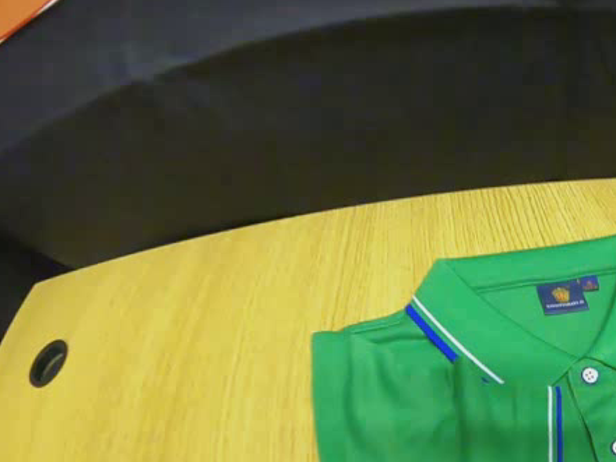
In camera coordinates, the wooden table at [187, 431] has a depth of twenty-five centimetres.
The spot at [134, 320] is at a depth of thirty-six centimetres.
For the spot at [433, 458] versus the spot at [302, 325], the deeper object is the spot at [302, 325].
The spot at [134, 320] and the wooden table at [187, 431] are fifteen centimetres apart.
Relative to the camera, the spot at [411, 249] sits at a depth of thirty-two centimetres.
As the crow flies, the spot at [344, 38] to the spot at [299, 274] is twenty centimetres.
